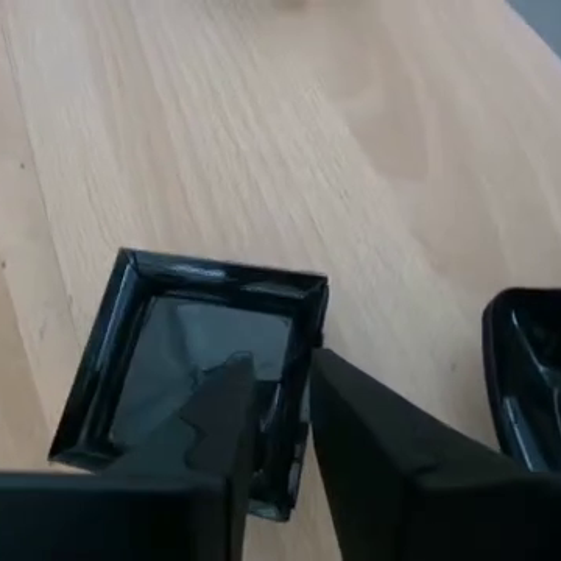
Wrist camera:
Right now, the square black mini shaped plate located at x=192, y=310 is 4 centimeters from the gripper tips.
